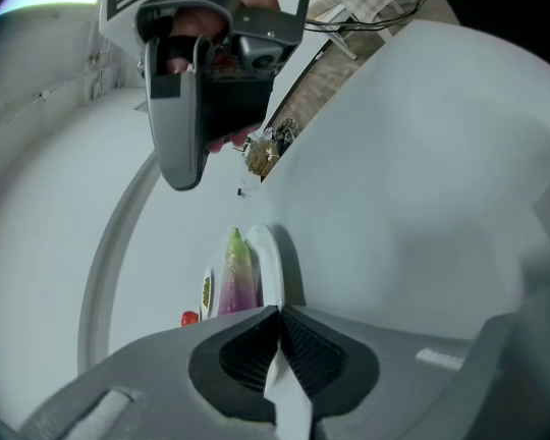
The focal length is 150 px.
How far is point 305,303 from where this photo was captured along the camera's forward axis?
110mm

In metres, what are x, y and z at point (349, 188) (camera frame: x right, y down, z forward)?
(0.052, -0.022, 0.100)

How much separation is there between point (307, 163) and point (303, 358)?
0.165 meters

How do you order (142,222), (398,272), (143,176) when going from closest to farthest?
(398,272), (142,222), (143,176)

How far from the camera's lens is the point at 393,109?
0.077 metres

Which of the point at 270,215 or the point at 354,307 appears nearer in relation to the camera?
the point at 354,307

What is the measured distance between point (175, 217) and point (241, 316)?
4.919ft

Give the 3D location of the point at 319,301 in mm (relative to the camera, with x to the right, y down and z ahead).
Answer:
(32, 59, 99)

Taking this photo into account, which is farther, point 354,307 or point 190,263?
point 190,263

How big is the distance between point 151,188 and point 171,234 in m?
0.549

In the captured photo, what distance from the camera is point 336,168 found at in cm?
11.5

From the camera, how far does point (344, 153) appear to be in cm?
11.1

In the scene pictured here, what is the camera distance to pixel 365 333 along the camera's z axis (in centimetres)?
5.8

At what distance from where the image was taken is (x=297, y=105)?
222.3 centimetres

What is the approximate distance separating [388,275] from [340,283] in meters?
0.032

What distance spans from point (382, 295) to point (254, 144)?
106.82 inches

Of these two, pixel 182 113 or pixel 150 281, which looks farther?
pixel 150 281

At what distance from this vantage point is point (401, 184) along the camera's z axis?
69 millimetres

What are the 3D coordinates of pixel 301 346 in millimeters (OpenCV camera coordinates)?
(16, 77, 75)

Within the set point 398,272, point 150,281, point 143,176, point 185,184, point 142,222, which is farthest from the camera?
point 143,176

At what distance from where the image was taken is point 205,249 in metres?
1.300

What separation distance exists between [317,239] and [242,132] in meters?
0.119

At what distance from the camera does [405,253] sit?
0.060 m
